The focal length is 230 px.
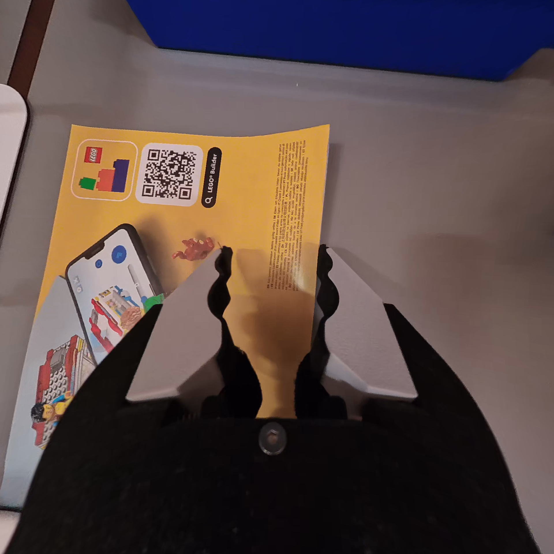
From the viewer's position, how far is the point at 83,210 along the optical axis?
0.171 m

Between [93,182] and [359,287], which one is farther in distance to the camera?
[93,182]

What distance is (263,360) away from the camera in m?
0.155

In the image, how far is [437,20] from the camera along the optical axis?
13.8cm

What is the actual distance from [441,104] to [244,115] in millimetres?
144

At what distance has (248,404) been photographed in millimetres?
151

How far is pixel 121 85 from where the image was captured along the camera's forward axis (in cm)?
18.3

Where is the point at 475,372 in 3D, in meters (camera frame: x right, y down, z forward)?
(0.128, 0.061, 0.150)

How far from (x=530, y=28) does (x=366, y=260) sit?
158mm

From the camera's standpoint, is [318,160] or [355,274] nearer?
[355,274]

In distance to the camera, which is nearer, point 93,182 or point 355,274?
point 355,274

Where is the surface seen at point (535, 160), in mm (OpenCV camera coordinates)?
(179, -81, 161)

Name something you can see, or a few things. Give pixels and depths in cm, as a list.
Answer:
- yellow booklet [192,215]: 16.7 cm
- grey table [434,179]: 16.4 cm

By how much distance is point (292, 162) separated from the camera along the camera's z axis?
16.8 cm

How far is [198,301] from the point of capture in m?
0.094

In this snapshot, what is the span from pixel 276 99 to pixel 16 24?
230 millimetres

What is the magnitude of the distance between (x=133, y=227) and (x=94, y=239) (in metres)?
0.030

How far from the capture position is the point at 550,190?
15.9 centimetres
